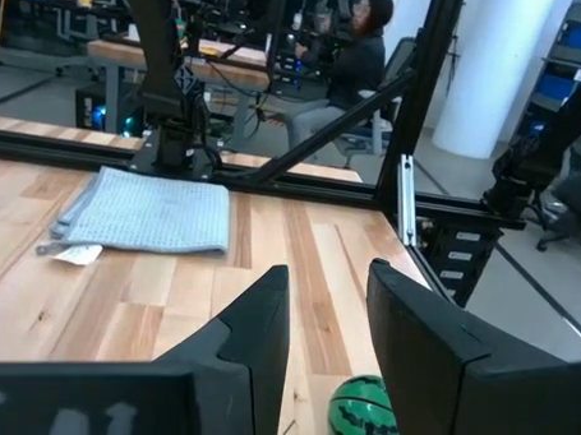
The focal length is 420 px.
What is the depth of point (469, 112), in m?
4.811
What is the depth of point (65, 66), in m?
4.406
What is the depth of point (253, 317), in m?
0.074
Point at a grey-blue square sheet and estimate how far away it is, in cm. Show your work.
Position in the image: (137, 212)
Edge pixels: (70, 204), (229, 218)
Size in pixels = sqrt((229 - 70)^2 + (218 - 204)^2) = 160 px
Real size ≈ 20.9 cm
Depth = focal length * real size / size in pixels = 420 * 20.9 / 160 = 54.9 cm
